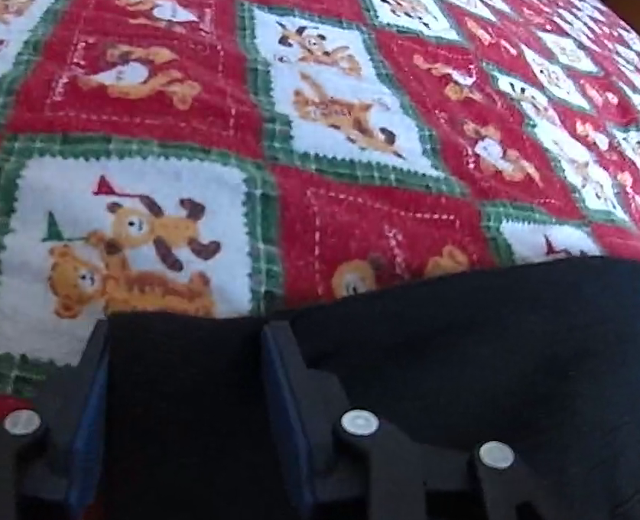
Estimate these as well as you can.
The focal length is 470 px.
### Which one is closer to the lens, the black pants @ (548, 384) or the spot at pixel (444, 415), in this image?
The spot at pixel (444, 415) sits closer.

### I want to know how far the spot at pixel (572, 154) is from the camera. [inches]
The depth is 12 in.

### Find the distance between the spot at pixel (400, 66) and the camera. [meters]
It's about 0.26 m away.

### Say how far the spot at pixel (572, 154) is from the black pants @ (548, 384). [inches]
Roughly 8 in.

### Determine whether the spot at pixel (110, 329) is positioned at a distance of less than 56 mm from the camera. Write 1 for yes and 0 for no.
0

